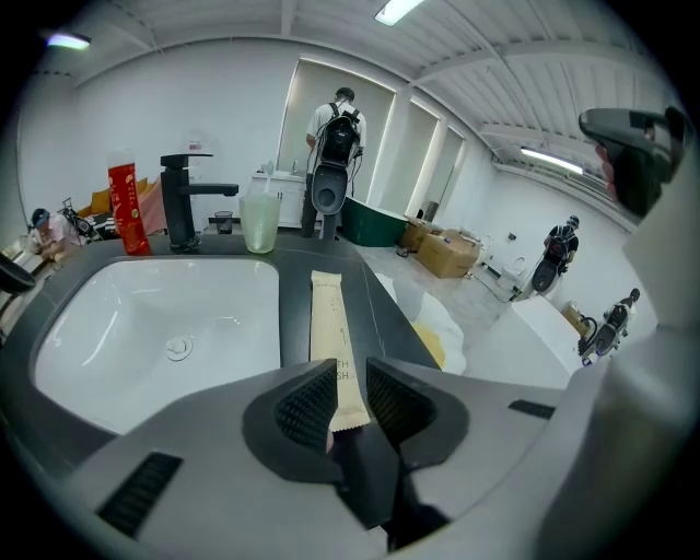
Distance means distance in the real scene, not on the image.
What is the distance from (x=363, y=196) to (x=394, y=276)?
1716 millimetres

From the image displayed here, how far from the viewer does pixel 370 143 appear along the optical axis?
2.296 meters

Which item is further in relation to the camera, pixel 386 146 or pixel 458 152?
pixel 458 152

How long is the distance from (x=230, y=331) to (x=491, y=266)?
5.312m

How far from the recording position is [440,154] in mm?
2658

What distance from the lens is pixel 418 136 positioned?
233.3cm

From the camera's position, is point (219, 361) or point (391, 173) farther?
point (391, 173)

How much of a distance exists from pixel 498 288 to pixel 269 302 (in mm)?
4207

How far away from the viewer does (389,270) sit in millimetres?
2158

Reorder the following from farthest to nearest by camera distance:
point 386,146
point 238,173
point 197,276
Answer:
point 386,146, point 238,173, point 197,276

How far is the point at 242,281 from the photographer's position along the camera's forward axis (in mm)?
232

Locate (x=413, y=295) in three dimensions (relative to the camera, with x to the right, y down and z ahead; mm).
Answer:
(474, 123, 1204)

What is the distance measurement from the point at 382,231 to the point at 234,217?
7.533 ft

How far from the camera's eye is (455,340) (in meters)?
0.944

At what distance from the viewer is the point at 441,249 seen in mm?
2271

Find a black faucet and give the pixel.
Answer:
(184, 199)

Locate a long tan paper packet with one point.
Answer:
(326, 334)

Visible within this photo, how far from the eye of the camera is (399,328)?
231mm

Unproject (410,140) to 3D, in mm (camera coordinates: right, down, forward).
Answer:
(1065, -2507, 2355)
